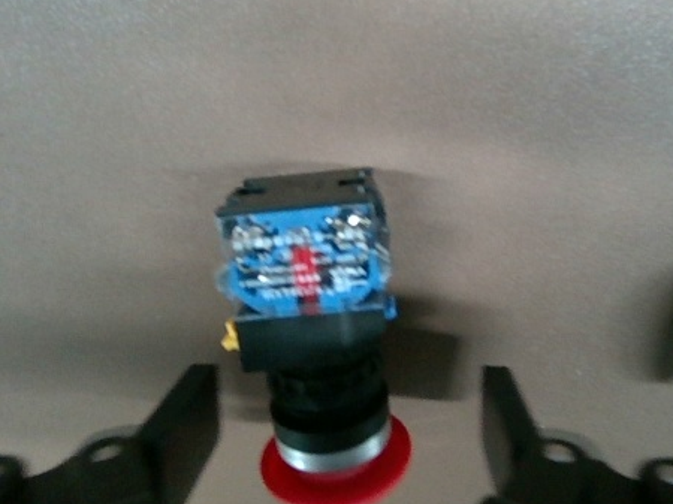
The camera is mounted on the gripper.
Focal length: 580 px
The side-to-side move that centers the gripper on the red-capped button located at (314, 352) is 0.2in to the left.
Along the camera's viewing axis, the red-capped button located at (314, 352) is 5.0in out.
